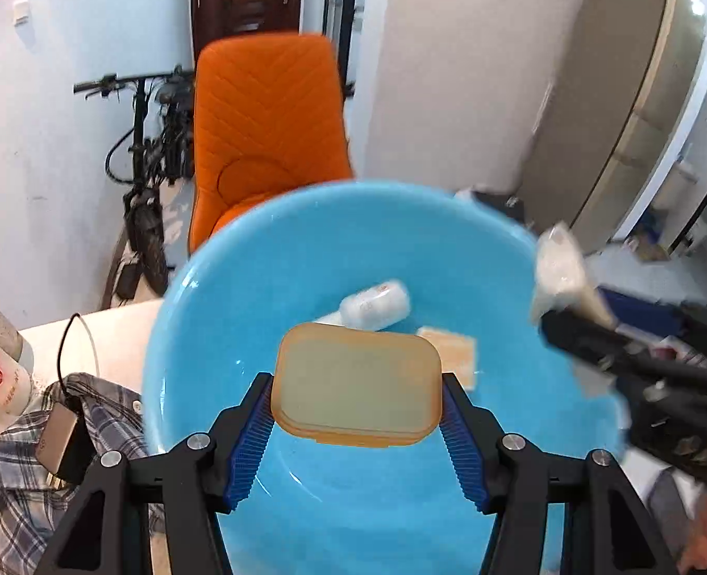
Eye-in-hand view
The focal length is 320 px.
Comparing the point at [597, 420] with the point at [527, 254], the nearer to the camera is the point at [597, 420].
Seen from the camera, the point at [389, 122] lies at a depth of 1256 millimetres.
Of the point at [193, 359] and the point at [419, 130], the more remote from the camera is the point at [419, 130].
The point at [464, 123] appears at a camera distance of 1320 millimetres.
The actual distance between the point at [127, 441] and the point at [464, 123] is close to 1610 millimetres.
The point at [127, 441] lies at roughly 176 millimetres from the camera.
